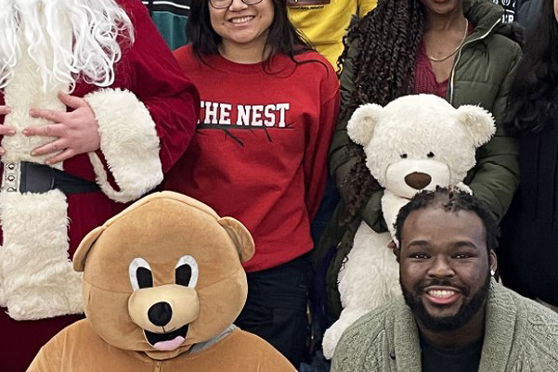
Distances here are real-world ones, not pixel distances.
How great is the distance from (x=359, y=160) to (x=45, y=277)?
0.79 metres

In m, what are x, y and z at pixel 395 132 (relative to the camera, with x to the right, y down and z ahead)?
(0.26, -0.12, 2.59)

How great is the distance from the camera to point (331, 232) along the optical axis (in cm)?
280

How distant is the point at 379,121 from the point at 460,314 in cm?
62

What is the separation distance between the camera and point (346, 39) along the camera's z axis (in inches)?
114

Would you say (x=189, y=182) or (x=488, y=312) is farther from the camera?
(x=189, y=182)

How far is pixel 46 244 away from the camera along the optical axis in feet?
7.88

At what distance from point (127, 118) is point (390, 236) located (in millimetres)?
682

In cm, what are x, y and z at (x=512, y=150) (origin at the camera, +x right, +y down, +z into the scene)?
(53, -8, 265)

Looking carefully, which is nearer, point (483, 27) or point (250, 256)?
point (250, 256)

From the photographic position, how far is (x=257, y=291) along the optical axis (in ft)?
8.91

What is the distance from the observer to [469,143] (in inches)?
102

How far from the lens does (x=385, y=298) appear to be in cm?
266

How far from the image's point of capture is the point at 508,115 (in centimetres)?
263

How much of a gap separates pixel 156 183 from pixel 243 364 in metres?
0.48

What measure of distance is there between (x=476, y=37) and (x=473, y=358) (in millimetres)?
845

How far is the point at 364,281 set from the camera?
268cm

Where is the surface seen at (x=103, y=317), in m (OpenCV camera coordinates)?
(-0.34, 0.25, 2.18)

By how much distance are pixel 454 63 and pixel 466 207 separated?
67 centimetres

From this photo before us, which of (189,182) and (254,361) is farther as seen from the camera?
(189,182)

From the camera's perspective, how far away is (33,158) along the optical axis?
243 centimetres
